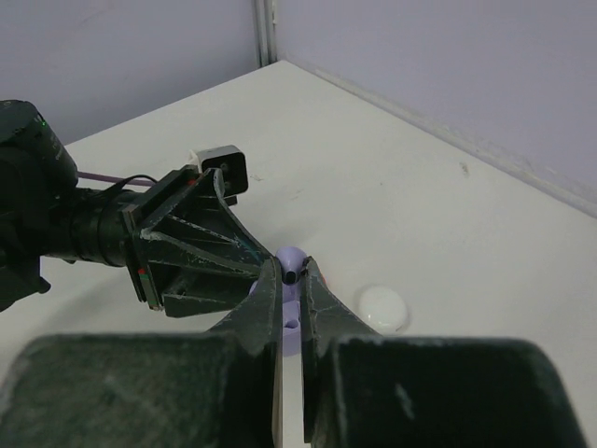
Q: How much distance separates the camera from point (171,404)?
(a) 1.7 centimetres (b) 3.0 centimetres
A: (b) 3.0 centimetres
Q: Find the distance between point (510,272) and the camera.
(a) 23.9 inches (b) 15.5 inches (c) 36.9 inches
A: (b) 15.5 inches
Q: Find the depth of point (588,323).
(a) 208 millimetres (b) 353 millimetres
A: (b) 353 millimetres
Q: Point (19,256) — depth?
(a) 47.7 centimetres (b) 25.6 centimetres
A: (b) 25.6 centimetres
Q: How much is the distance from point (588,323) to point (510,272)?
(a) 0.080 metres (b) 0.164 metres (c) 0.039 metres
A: (a) 0.080 metres
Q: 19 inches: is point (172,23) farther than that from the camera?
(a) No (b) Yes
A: (b) Yes
